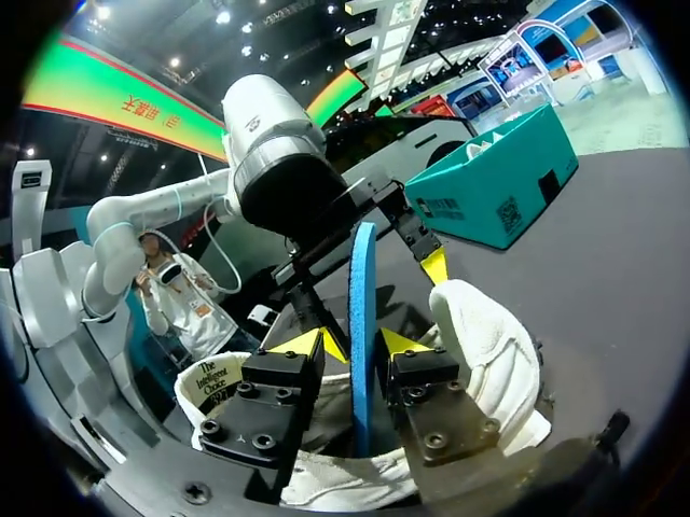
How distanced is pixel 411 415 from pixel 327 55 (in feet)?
24.889

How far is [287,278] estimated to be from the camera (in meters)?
0.193

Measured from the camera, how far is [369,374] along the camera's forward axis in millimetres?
93

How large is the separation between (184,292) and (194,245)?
6.225 ft

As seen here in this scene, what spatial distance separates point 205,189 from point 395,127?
8.005ft

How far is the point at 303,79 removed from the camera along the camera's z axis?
5.356m

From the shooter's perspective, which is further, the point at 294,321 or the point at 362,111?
the point at 362,111

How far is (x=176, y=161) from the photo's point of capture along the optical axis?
4825 mm

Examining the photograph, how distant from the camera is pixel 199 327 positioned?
1083 millimetres

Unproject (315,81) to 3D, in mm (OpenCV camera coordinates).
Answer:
(-1068, -5117, 5588)

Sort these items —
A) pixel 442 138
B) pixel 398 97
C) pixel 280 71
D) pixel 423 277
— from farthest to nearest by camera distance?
pixel 398 97 → pixel 280 71 → pixel 442 138 → pixel 423 277

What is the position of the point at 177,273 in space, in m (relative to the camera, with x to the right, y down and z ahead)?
(-0.983, 0.141, 1.025)

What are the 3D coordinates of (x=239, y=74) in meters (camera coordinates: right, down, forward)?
(-2.867, -4.512, 4.141)

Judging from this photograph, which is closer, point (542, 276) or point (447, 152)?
point (542, 276)

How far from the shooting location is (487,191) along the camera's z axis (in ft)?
0.874

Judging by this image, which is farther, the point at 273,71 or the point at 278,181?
the point at 273,71

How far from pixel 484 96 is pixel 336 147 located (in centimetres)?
633.9

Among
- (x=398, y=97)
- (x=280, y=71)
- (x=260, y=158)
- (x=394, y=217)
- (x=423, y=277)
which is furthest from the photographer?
(x=398, y=97)

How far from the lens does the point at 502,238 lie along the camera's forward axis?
0.280 meters

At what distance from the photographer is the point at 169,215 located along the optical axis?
447mm

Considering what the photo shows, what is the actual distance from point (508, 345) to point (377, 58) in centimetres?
847.6

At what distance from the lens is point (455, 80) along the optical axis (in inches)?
218.58

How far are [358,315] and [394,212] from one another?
0.330 feet
